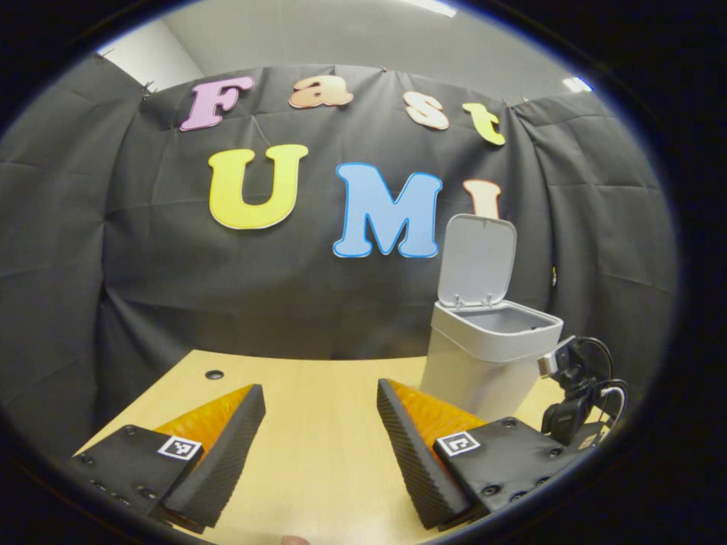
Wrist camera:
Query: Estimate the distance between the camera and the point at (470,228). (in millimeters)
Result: Approximately 479 mm.
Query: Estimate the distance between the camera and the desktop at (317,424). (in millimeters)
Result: Approximately 421 mm.
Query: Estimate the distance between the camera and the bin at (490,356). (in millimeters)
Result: Approximately 301 mm.
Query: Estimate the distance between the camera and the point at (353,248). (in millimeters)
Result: Approximately 746 mm.
